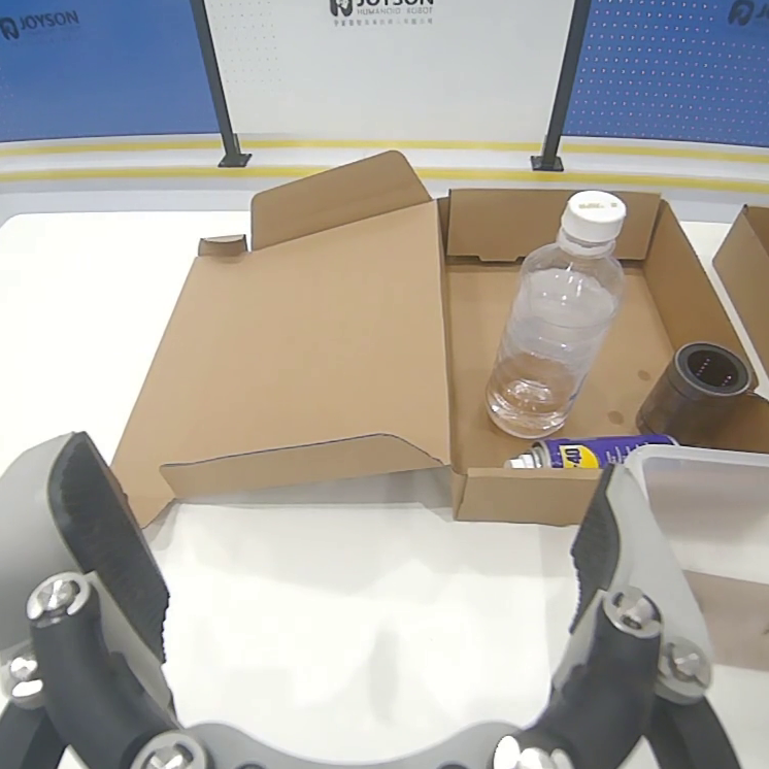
Prompt: If a curtain were drawn across the photo starting from the left edge, would the black cylinder seen at (706, 378) be hidden before the centre is?
Response: no

Prompt: If this photo were mirrored horizontally, which would appear on the right, the black cylinder seen at (706, 378) or the bottle seen at (569, 295)?
Response: the bottle

